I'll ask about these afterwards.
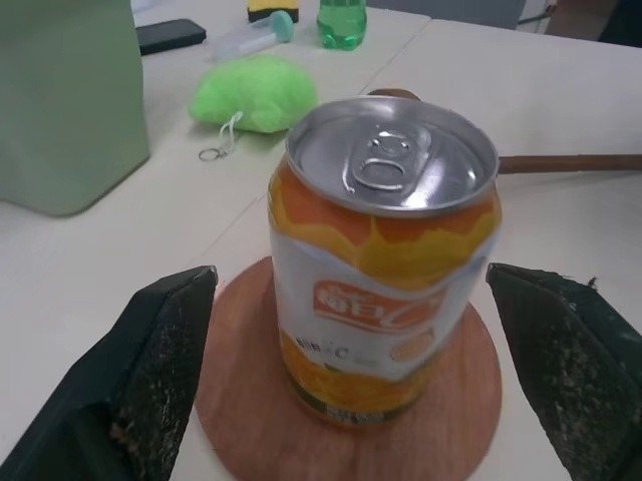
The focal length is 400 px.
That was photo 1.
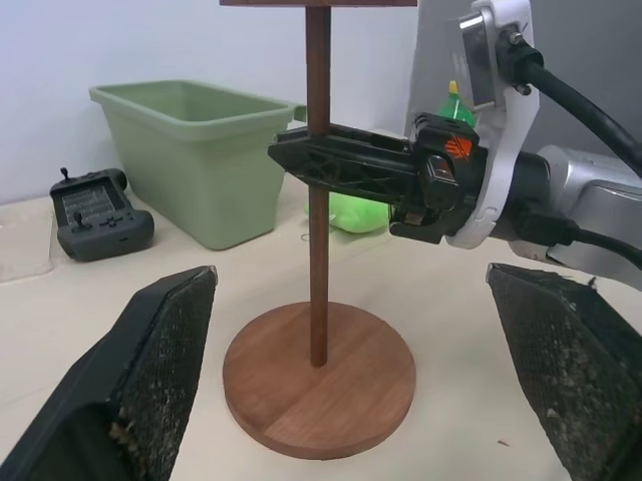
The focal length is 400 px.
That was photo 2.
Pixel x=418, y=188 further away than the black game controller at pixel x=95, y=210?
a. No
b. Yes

a

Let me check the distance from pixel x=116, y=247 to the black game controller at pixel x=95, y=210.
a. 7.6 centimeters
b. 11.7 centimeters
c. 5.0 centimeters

a

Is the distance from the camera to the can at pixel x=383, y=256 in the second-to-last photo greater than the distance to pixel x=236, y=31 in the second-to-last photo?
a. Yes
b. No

b

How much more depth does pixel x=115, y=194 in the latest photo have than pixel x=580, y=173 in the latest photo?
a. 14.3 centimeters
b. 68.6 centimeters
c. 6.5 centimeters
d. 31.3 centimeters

d

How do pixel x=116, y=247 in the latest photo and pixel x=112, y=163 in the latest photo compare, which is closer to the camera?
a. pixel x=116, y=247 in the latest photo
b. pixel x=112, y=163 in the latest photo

a

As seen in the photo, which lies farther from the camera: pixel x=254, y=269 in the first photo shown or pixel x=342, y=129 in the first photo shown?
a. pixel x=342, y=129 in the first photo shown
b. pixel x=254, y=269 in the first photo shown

b

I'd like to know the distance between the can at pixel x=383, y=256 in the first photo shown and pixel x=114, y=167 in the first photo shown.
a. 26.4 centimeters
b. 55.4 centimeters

a

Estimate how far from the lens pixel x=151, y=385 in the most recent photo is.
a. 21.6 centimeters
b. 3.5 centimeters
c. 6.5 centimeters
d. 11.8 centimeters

c

